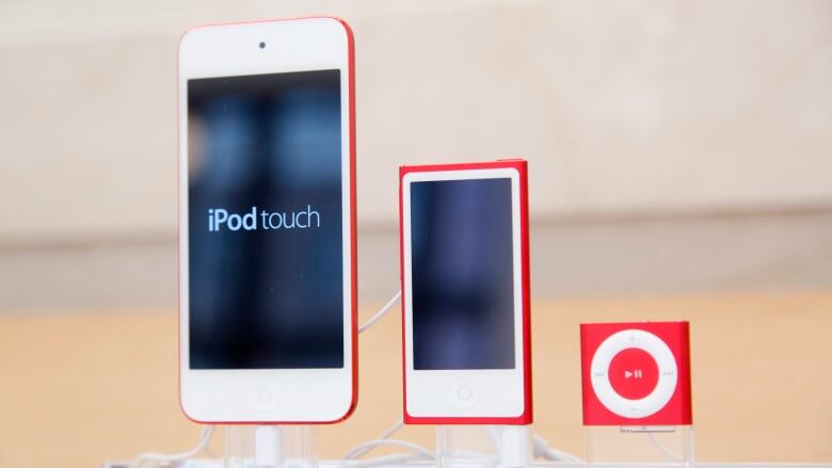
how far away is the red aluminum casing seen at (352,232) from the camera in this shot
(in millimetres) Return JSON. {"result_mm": 501}
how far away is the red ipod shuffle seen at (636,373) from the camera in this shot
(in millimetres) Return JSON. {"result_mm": 474}
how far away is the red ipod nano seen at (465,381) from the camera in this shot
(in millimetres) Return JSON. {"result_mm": 492}
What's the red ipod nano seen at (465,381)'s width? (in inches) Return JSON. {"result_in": 1.5}
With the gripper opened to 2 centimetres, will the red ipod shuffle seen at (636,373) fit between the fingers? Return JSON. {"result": false}
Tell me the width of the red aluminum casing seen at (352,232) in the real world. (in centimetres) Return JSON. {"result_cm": 5.4}
